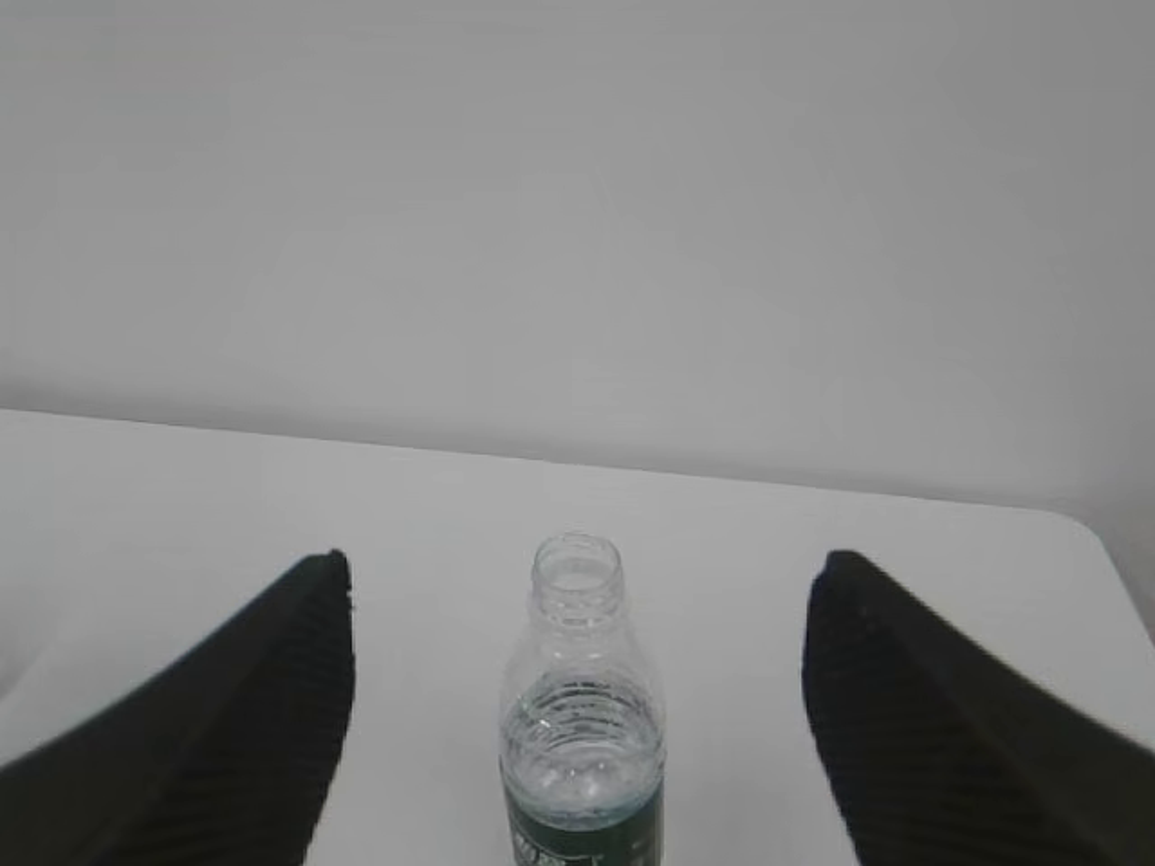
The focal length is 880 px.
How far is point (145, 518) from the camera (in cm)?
56.5
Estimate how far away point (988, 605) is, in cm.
49.7
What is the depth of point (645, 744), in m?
0.31
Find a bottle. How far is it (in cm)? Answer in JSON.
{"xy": [582, 724], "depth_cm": 29.8}
